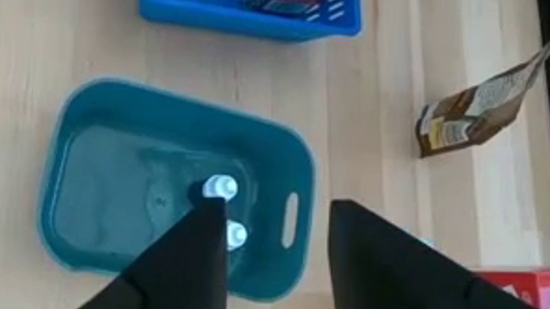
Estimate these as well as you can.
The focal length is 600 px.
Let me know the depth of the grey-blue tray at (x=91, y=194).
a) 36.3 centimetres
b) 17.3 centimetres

a) 36.3 centimetres

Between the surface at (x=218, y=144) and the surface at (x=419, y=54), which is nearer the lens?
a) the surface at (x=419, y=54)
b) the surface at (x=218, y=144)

b) the surface at (x=218, y=144)

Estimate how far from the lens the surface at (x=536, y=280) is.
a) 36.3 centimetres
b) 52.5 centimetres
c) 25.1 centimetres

a) 36.3 centimetres

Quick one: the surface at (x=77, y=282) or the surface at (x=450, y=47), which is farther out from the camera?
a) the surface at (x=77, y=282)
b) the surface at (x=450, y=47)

b) the surface at (x=450, y=47)

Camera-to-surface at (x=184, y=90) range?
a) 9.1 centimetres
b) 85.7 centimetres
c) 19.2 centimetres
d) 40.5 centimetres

d) 40.5 centimetres

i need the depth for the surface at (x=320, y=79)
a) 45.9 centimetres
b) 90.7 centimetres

a) 45.9 centimetres

